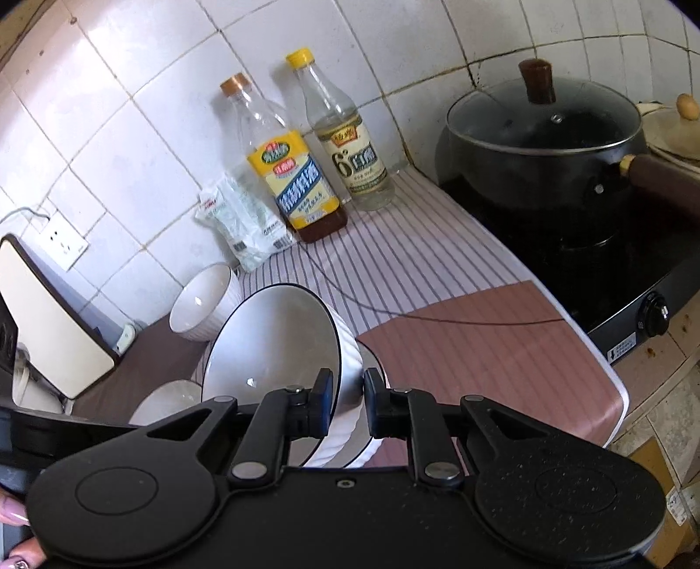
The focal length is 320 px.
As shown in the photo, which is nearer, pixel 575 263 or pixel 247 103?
pixel 575 263

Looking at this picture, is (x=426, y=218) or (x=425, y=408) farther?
(x=426, y=218)

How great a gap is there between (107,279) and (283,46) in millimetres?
486

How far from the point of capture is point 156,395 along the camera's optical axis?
33.0 centimetres

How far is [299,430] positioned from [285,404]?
0.034 ft

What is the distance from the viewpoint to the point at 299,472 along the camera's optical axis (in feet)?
0.189

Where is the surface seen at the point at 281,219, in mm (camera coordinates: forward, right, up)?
(454, -91, 118)

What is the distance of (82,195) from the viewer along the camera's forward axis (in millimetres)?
367

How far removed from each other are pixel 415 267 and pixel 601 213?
0.702 feet

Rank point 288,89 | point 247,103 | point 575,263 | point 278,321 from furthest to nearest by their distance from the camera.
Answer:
1. point 288,89
2. point 247,103
3. point 575,263
4. point 278,321

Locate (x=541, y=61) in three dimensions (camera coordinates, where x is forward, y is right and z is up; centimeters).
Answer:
(22.4, 21.1, 25.6)

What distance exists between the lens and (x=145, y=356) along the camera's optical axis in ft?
1.604

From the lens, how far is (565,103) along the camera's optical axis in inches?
9.07

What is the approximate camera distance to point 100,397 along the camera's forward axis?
0.491 metres

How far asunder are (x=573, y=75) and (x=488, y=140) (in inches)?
16.42

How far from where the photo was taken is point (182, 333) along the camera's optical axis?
1.209 ft

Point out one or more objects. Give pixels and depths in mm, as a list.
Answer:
- bottles (288, 174): 384 mm
- tilted bowl (275, 345): 189 mm
- pot (543, 145): 220 mm
- tiled wall (131, 131): 336 mm

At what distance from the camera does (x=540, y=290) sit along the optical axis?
0.834 feet
